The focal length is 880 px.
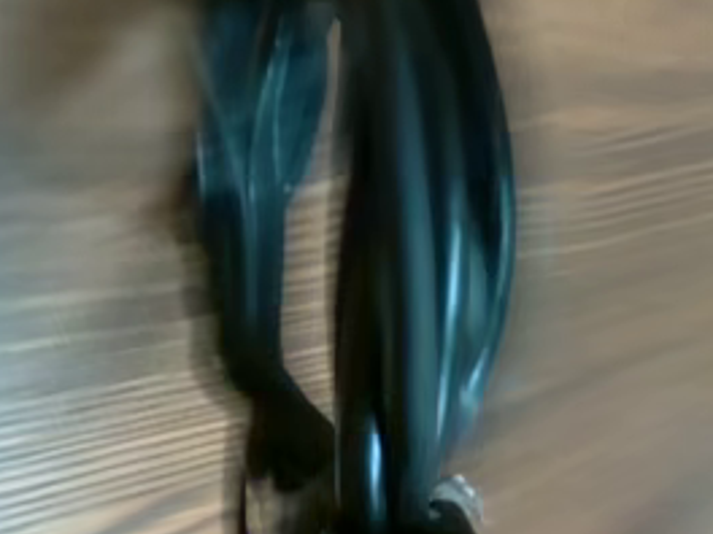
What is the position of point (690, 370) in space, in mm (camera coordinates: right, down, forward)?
(145, 45, 376)

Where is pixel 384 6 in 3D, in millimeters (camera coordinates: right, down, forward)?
(3, -29, 98)

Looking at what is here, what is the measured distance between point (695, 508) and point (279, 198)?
13.86 inches

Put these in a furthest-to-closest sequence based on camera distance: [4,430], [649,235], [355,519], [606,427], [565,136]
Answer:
[606,427] > [649,235] > [565,136] > [4,430] > [355,519]

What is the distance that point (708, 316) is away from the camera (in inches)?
14.39

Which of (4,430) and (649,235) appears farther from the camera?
(649,235)

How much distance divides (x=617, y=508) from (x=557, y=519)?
0.046 m

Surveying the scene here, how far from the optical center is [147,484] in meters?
0.212

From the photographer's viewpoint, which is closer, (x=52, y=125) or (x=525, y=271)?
(x=52, y=125)

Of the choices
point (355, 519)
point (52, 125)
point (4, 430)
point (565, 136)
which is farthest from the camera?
point (565, 136)

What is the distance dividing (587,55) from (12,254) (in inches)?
6.44

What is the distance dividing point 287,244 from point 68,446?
0.211ft

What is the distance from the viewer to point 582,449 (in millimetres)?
342

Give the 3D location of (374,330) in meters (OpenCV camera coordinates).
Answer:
(0.002, 0.006, 0.091)

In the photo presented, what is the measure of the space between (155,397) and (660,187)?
0.620 feet

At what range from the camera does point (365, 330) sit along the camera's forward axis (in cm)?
9.2

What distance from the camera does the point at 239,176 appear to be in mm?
182

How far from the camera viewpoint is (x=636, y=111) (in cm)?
27.4

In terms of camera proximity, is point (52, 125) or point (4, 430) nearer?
point (52, 125)

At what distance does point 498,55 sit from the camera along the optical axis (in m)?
0.225

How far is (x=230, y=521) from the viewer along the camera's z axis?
0.236 metres

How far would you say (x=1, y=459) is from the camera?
185 mm
